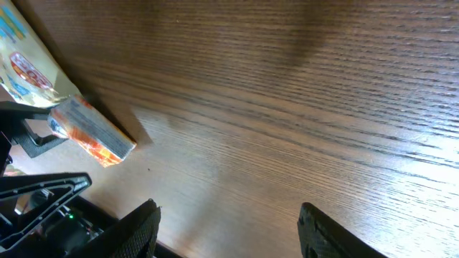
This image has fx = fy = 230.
Across and up/down, how far is the packet at (x=36, y=82) from where the TCP is pointing? Use mm. Tell me briefly. Adjust 196 mm left and 17 mm up.
Along the gripper's pointing direction, how far is the fingertip plane from the packet at (x=36, y=82)? Use mm. Tell me briefly. Approx. 160 mm.
